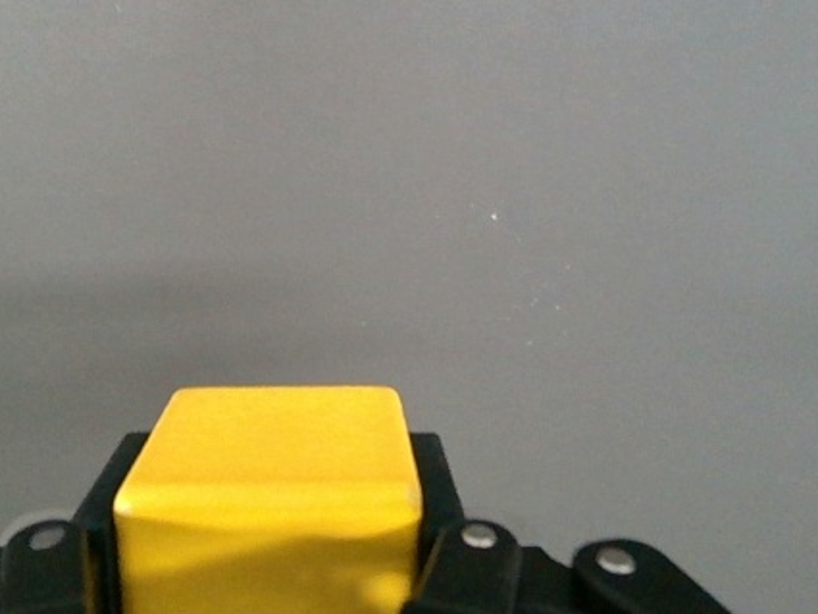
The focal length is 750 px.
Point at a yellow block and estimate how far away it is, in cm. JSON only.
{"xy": [268, 503], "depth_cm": 12.0}
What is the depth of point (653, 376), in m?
0.564
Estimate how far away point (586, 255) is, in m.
0.544
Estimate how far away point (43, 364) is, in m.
0.576
